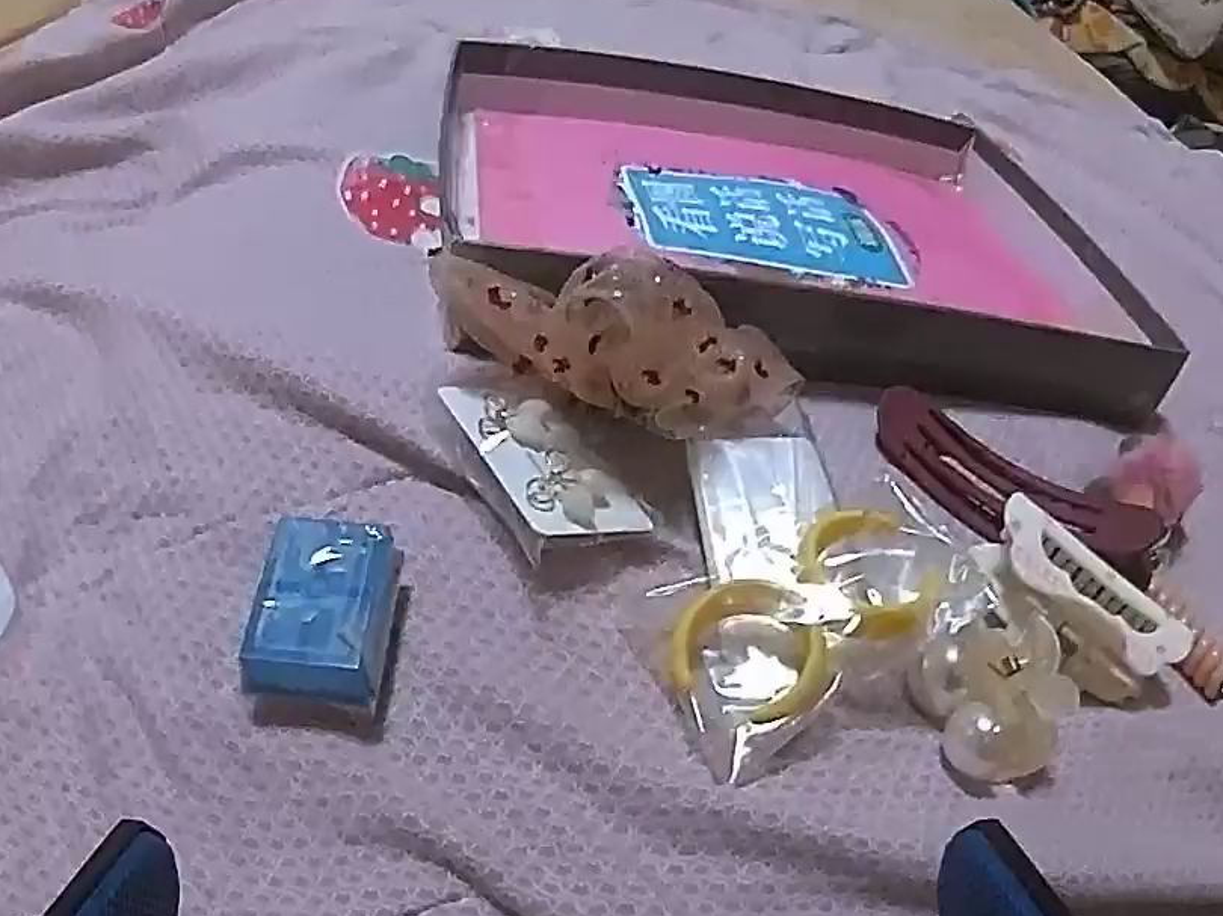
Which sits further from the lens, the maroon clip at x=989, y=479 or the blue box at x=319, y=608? The maroon clip
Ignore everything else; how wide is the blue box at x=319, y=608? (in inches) 1.3 in
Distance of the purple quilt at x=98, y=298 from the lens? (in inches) 11.0 in
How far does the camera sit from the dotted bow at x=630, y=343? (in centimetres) 23.3 cm
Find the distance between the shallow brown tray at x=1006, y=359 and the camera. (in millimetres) 310 mm
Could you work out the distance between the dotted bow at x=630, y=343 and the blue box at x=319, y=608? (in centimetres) 10.2 cm
